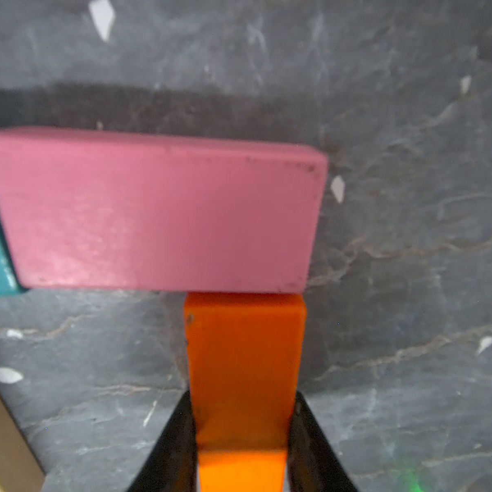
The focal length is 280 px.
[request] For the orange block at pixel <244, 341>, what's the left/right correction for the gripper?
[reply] Left: 0.2 centimeters
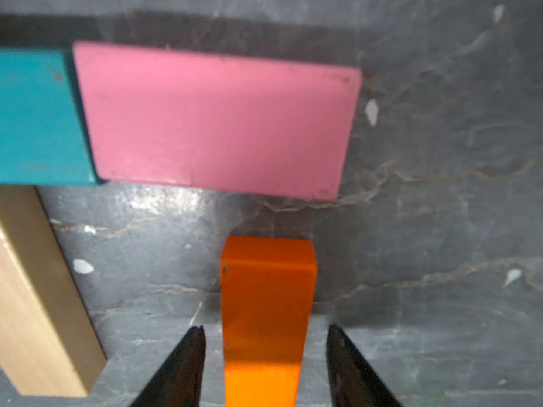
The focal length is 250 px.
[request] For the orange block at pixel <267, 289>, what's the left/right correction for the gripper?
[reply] Left: 0.2 centimeters
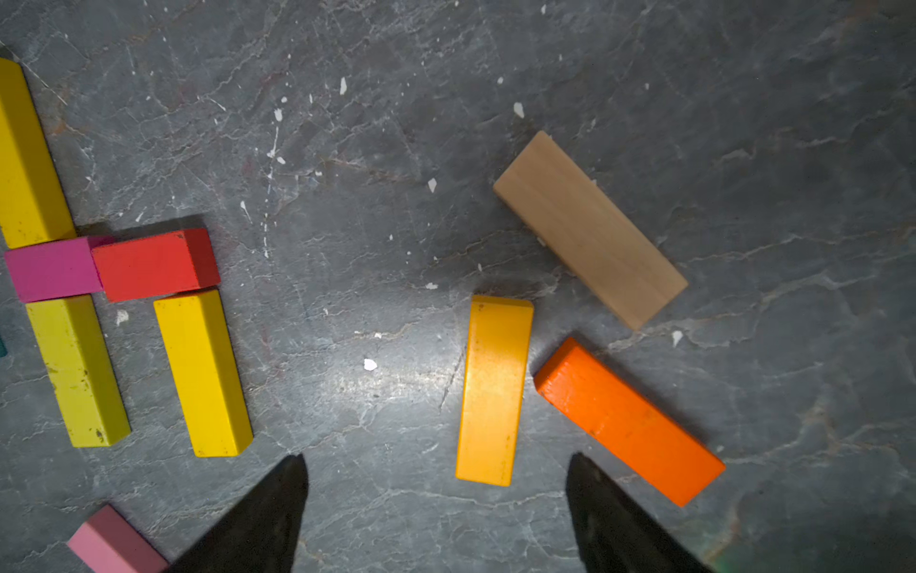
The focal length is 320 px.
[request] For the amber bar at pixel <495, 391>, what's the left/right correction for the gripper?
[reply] Right: 2.3 centimeters
